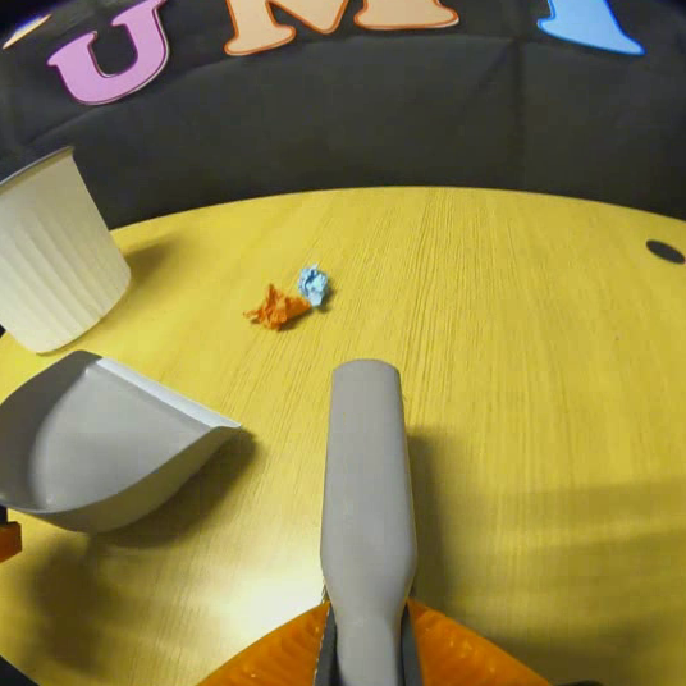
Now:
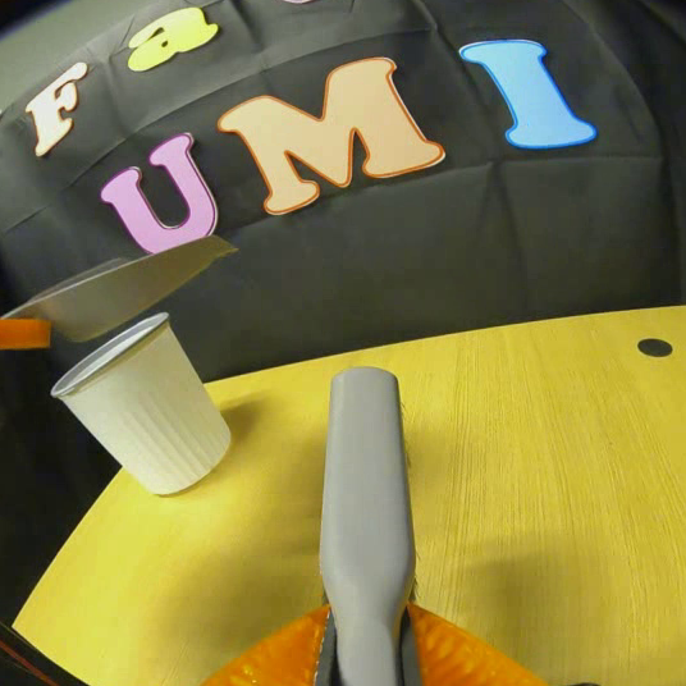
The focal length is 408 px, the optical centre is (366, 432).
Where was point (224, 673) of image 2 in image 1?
on the gripper
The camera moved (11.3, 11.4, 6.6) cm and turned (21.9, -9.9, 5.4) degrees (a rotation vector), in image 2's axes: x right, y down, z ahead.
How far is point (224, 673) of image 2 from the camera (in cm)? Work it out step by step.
Match in image 1: it moves with the camera, so can't triangulate
Depth by eye ~ 8.9 cm
